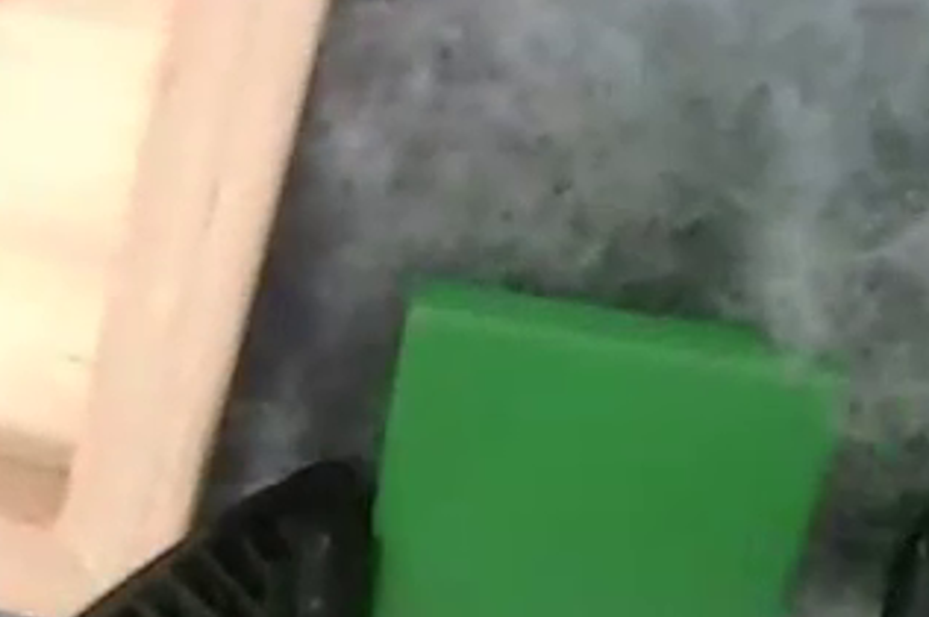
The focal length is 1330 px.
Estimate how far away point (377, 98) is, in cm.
10.9
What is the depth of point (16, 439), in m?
0.12
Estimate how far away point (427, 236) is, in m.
0.11
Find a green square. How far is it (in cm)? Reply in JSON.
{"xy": [598, 474], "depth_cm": 10.7}
